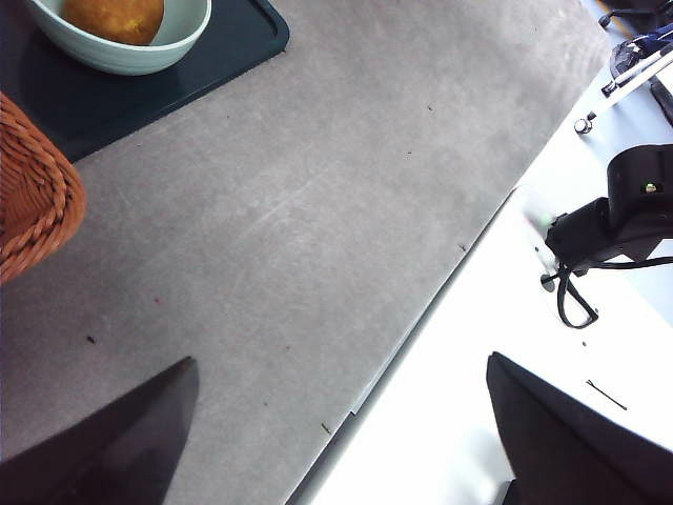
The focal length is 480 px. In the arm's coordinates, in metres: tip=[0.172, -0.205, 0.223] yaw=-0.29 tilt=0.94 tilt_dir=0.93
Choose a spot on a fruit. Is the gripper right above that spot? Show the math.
Fruit: pixel (114, 17)
Going straight down, the gripper lands at: (205, 453)
Offset right in the picture ≈ -0.103 m
Offset up in the picture ≈ 0.252 m
Picture right, in the arm's axes = (cos(yaw), sin(yaw)) = (cos(-0.29), sin(-0.29)) = (0.958, -0.286)
Picture up, in the arm's axes = (-sin(yaw), cos(yaw)) = (0.286, 0.958)
Move = offset right × picture right + offset up × picture up = -0.103 × (0.958, -0.286) + 0.252 × (0.286, 0.958) = (-0.027, 0.271) m
New position = tip + move = (0.172, -0.205) + (-0.027, 0.271) = (0.145, 0.066) m
Length of the move = √((-0.027)² + 0.271²) = 0.272 m
Lined up (within 0.02 m)? 0.272 ≥ 0.02, so no
